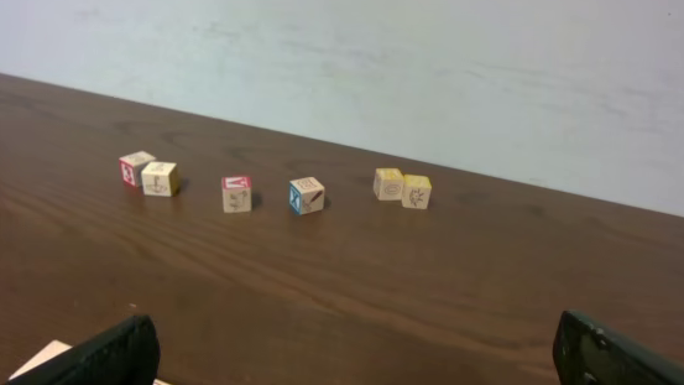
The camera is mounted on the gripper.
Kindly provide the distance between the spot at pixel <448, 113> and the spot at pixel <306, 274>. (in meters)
~0.321m
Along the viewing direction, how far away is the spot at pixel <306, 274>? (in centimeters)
~36.3cm
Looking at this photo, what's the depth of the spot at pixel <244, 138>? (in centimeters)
~61.6cm
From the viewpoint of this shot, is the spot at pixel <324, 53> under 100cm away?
yes
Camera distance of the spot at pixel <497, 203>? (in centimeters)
~51.3cm
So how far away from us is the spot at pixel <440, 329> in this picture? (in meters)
~0.320m
